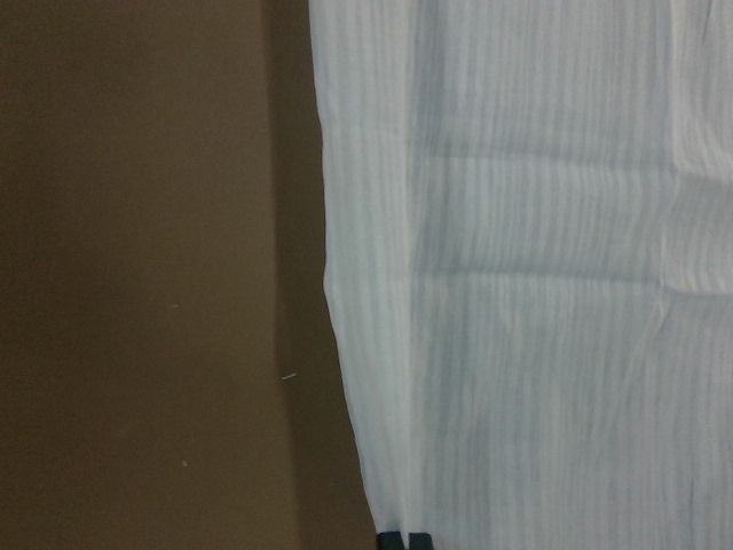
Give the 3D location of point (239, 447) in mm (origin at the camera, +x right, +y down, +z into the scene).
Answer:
(-44, 59, 185)

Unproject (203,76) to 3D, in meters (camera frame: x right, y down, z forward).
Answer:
(-0.057, -0.070, 0.185)

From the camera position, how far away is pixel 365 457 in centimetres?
16.7

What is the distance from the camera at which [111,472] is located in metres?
0.180

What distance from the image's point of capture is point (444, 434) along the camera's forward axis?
0.196 metres

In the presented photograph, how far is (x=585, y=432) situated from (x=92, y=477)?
0.591ft

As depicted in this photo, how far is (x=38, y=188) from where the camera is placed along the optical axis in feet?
0.584

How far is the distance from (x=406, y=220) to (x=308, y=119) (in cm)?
5.0

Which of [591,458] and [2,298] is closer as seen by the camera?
[2,298]

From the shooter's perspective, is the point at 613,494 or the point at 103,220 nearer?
the point at 103,220

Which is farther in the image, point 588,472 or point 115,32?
point 588,472

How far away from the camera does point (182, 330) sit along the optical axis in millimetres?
183

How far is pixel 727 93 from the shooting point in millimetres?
213

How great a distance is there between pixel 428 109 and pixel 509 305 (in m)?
0.079

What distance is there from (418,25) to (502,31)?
0.109 feet

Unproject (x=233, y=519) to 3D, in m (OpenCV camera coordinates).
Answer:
(-0.046, 0.084, 0.184)

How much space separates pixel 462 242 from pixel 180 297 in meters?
0.103

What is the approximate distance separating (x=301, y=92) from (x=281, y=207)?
0.136 feet

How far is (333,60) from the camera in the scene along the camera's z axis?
0.184m

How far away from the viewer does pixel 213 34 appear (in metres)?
0.186

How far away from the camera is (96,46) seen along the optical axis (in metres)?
0.180
